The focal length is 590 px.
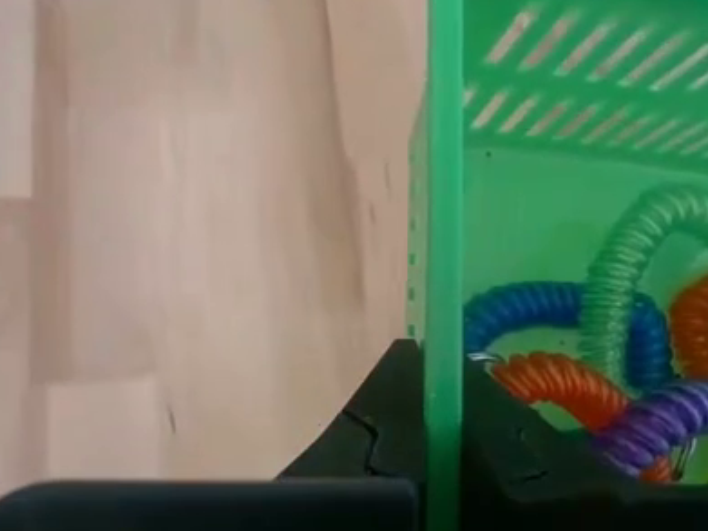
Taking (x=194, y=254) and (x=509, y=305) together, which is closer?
(x=509, y=305)

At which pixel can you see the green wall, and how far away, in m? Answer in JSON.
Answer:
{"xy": [444, 296], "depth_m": 0.074}

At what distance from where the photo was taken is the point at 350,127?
29.6 cm

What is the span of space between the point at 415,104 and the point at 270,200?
0.315ft

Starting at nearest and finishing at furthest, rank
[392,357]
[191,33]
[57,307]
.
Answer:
[392,357] → [57,307] → [191,33]

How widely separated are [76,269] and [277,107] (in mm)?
118

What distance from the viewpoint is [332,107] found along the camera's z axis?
29.6 centimetres

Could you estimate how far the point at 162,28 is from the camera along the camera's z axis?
28.5 centimetres

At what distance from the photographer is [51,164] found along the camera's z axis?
0.839 ft

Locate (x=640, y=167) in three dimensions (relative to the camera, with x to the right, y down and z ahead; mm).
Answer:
(69, -24, 138)

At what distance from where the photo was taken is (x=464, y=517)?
0.236 feet

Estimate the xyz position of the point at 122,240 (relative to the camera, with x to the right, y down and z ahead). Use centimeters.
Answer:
(-9.9, -1.1, 25.5)

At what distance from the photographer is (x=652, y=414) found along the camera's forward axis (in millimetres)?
113

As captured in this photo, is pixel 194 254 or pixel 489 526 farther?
pixel 194 254

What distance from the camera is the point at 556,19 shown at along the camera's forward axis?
0.306 feet

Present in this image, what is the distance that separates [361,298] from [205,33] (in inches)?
5.93

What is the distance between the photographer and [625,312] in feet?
0.41

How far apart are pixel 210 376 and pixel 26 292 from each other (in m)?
0.08
